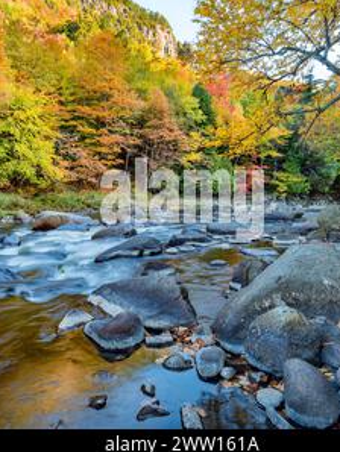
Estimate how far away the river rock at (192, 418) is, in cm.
234.2
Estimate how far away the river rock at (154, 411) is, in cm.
246.2
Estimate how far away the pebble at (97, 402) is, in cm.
255.3
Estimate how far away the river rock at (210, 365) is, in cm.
297.1
